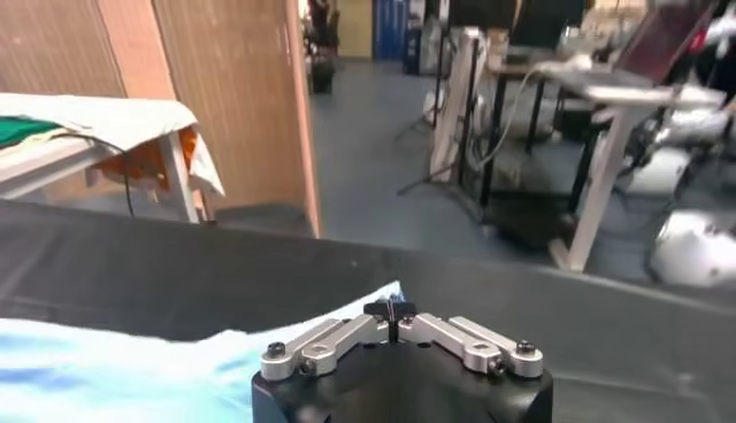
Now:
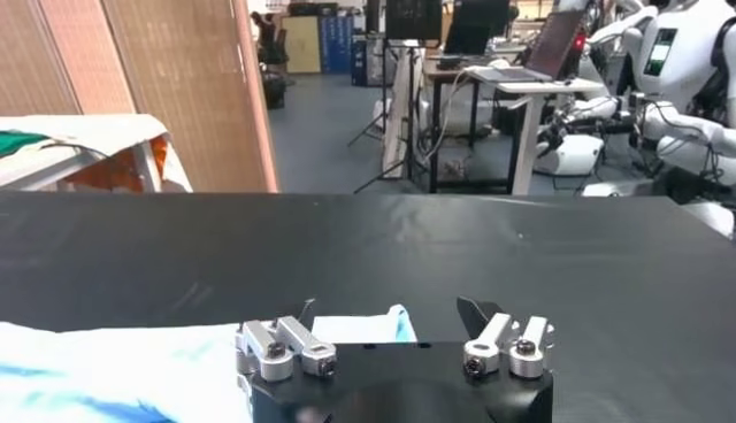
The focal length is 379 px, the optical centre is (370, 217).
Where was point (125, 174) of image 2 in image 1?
[148, 168]
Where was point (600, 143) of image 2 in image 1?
[687, 160]
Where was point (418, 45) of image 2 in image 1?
[481, 36]
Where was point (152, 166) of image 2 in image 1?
[179, 159]
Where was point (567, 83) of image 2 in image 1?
[676, 94]
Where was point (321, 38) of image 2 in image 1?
[375, 22]
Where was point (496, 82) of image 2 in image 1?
[580, 87]
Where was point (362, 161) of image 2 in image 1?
[408, 158]
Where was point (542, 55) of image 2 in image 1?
[640, 57]
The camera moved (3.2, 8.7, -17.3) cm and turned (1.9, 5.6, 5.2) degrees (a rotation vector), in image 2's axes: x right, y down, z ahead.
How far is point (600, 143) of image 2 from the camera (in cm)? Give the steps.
Match in image 1: (687, 160)
Lens distortion: small
With the camera's turn undone = (687, 160) rotated by (-1.9, -5.6, -5.2) degrees = (622, 152)
Disparity in x = 622 − 600 = 22 px
Pixels from centre = 622 − 370 = 252 px
Depth = (focal length × move right − pixels from centre × move ahead) / disparity = (379 × 3.2 − 252 × (-17.3)) / 22 = (1212.8 − (-4359.6)) / 22 = 5572.4 / 22 = 253.3 cm
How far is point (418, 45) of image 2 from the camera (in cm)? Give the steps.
Match in image 1: (481, 36)
Lens distortion: small
With the camera's turn undone = (481, 36) rotated by (-1.9, -5.6, -5.2) degrees = (425, 48)
Disparity in x = 425 − 418 = 7 px, too small to triangulate
Depth by eye ≈ 207.8 cm
